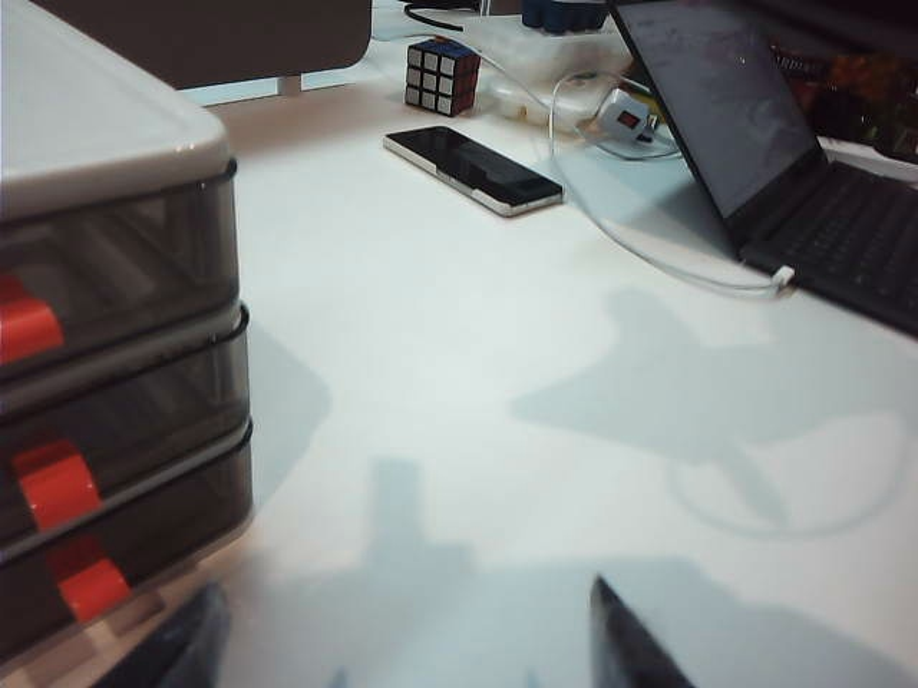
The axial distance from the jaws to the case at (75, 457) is 7 centimeters.
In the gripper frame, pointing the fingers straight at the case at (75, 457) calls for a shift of 10 centimeters to the left and 3 centimeters down.
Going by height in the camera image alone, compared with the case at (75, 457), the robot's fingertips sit lower.
